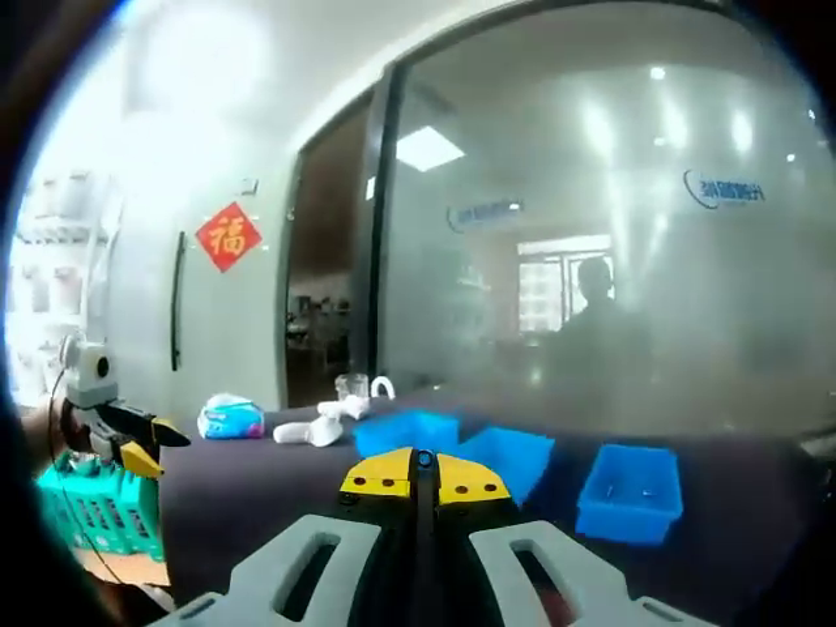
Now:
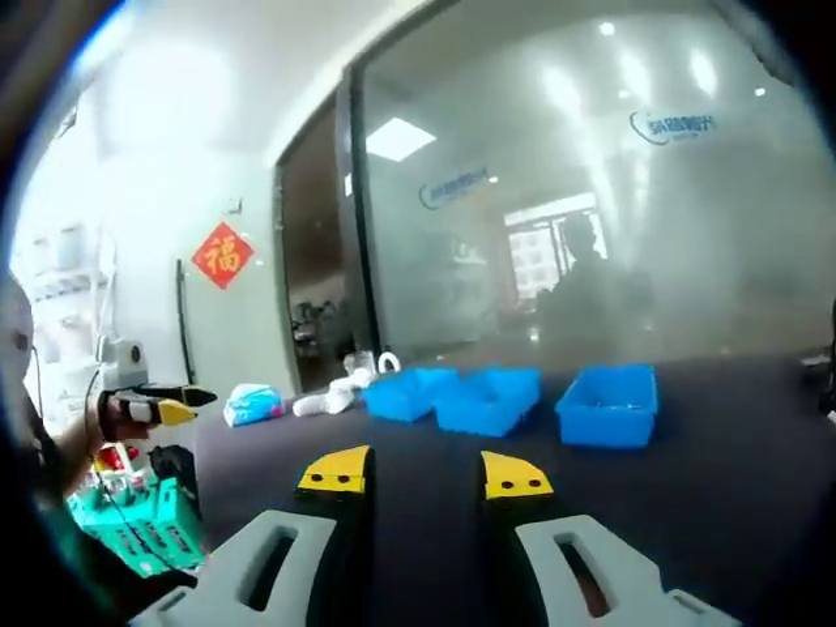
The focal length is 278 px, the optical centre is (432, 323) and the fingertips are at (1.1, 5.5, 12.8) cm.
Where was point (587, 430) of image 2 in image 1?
[605, 525]
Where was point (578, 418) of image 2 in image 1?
[597, 512]
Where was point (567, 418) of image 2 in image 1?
[588, 513]
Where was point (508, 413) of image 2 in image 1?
[517, 489]
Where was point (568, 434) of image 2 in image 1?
[587, 526]
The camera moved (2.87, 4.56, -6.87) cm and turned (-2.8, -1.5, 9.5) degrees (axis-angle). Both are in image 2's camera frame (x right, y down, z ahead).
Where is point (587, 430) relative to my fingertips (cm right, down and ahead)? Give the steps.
Same point in image 1: (605, 525)
Lens distortion: too large to triangulate
Estimated depth ≈ 26.0 cm
Right of the camera ≈ 17.3 cm
Down from the camera ≈ 12.0 cm
Offset = (right, down, depth) − fingertips = (17.3, 12.0, 26.0) − (1.1, 5.5, 12.8) = (16.2, 6.5, 13.2) cm
Between the fingers? no
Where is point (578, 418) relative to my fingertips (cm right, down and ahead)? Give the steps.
Same point in image 1: (597, 512)
Lens distortion: too large to triangulate
Estimated depth ≈ 26.7 cm
Right of the camera ≈ 16.2 cm
Down from the camera ≈ 10.7 cm
Offset = (right, down, depth) − fingertips = (16.2, 10.7, 26.7) − (1.1, 5.5, 12.8) = (15.1, 5.2, 13.9) cm
Between the fingers? no
